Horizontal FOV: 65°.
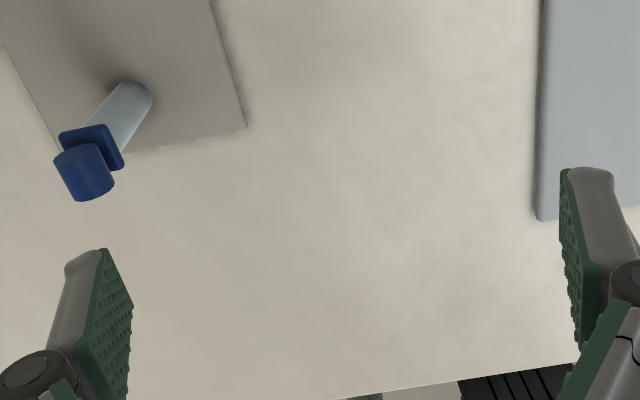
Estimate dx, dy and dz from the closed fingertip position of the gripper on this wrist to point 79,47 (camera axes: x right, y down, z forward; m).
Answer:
(-0.116, -0.084, 0.074)

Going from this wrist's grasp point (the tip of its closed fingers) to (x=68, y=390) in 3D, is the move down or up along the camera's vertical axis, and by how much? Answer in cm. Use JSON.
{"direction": "down", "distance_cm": 2.6}

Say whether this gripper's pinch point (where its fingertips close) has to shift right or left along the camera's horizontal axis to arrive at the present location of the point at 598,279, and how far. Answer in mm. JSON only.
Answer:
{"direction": "right", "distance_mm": 55}

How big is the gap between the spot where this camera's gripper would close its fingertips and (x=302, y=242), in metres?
0.15

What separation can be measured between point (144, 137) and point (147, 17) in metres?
0.06

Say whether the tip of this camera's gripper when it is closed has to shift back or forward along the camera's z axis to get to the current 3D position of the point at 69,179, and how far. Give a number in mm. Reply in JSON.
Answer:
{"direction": "forward", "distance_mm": 22}

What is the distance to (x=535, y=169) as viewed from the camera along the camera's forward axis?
0.28 metres

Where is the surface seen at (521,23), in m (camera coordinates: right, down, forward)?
(0.096, -0.085, 0.238)

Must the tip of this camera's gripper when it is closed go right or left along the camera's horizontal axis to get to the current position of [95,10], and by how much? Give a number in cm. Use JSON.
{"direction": "left", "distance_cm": 10.4}

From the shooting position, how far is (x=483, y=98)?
0.26 m

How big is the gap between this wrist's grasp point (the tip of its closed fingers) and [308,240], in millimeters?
146

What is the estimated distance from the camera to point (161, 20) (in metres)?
0.23

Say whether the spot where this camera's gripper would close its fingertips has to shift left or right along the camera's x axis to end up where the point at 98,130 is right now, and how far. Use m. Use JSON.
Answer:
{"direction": "left", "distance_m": 0.088}

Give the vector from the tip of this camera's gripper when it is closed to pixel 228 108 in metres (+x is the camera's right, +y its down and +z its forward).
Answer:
(-0.050, -0.059, 0.093)

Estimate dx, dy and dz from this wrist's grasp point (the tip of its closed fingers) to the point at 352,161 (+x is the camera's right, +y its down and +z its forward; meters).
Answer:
(0.014, -0.034, 0.117)

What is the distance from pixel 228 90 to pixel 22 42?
95 millimetres

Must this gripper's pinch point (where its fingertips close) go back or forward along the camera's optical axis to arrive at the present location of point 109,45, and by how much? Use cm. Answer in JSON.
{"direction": "forward", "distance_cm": 7.4}

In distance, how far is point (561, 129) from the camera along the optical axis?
0.26m

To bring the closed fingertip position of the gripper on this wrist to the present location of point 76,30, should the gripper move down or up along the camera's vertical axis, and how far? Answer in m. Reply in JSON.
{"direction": "up", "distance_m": 0.091}

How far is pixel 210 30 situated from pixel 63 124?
0.09 metres
